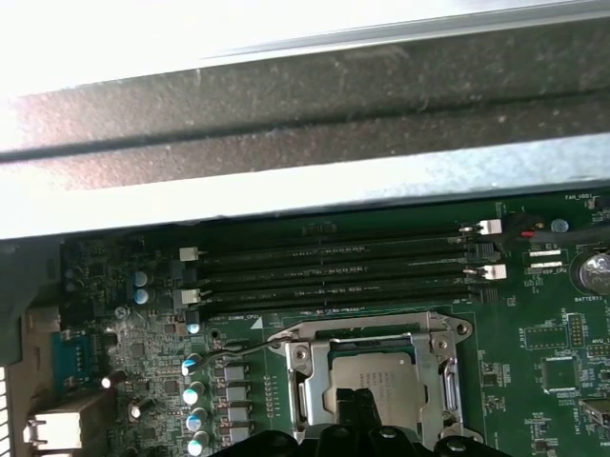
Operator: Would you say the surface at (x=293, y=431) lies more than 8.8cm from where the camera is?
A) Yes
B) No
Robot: A
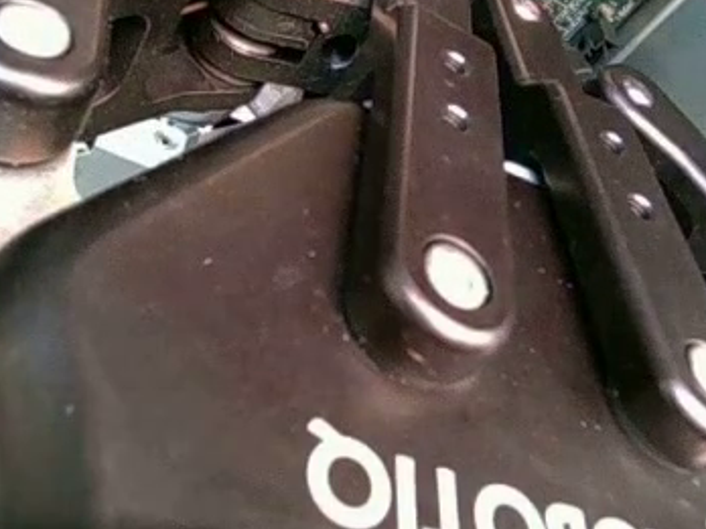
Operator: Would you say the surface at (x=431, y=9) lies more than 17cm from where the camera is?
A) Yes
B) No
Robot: B
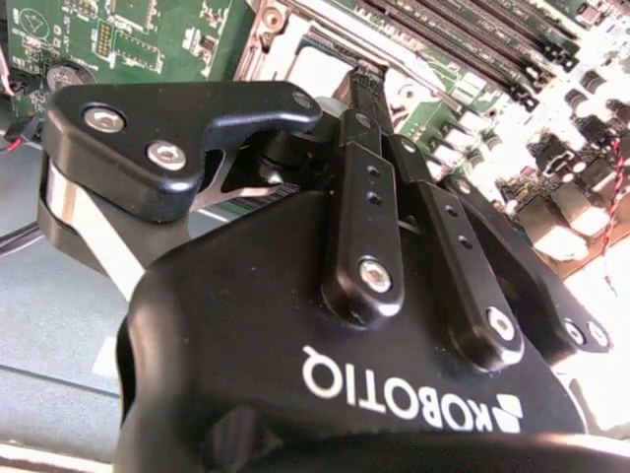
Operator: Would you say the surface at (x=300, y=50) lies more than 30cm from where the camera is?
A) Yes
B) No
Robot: B
